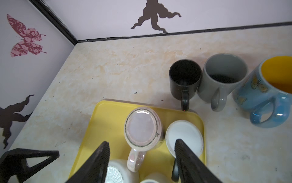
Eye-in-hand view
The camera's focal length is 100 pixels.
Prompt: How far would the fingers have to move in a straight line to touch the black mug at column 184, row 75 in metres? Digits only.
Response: 0.289

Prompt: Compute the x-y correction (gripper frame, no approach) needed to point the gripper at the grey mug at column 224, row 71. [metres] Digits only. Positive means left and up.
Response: (-0.221, 0.001)

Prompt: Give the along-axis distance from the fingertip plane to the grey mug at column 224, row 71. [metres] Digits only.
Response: 0.193

